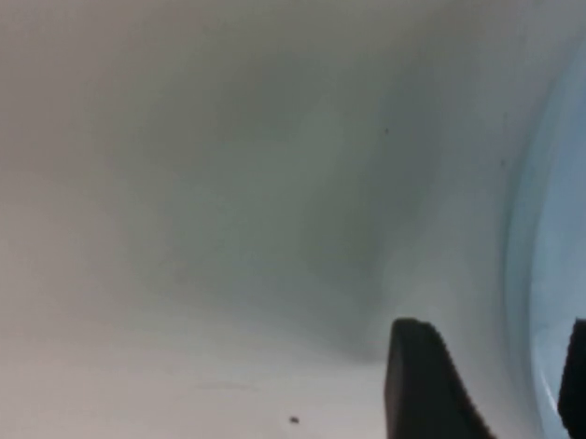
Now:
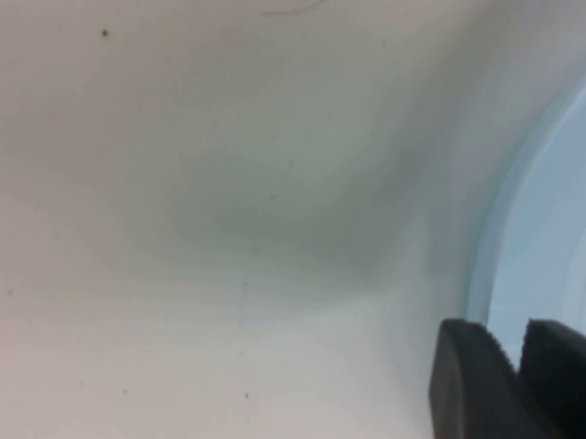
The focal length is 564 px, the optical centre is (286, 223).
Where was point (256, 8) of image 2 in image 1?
out of view
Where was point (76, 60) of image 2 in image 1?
out of view
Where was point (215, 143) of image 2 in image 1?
out of view
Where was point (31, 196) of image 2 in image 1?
out of view
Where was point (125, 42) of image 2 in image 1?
out of view
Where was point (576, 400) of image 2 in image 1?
on the gripper
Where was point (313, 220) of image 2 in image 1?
out of view
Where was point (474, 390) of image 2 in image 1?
on the gripper
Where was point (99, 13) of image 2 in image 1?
out of view
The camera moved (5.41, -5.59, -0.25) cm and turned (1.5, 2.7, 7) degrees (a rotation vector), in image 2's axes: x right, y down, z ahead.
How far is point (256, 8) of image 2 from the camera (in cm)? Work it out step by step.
Same point in image 1: out of view, so can't triangulate
Depth ~ 11.0 cm
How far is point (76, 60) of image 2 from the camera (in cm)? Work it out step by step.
Same point in image 1: out of view, so can't triangulate
Depth ~ 10.3 cm
